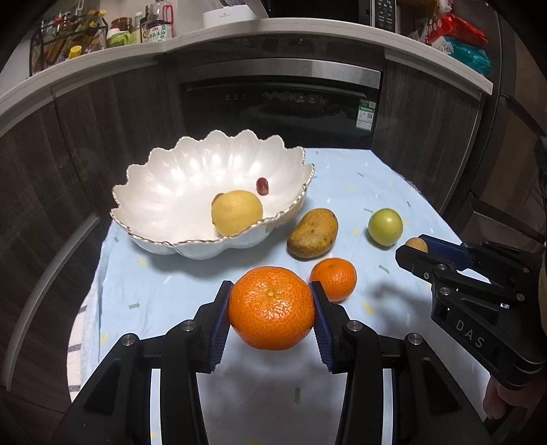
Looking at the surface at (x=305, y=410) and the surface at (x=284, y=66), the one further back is the surface at (x=284, y=66).
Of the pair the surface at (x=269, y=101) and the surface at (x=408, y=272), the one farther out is the surface at (x=269, y=101).
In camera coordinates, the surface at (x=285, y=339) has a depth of 0.087 m.
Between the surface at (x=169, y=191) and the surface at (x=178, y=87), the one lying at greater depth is the surface at (x=178, y=87).
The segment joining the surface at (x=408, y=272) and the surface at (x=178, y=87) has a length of 0.745 m.
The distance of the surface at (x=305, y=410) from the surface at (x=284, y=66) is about 0.634 m.
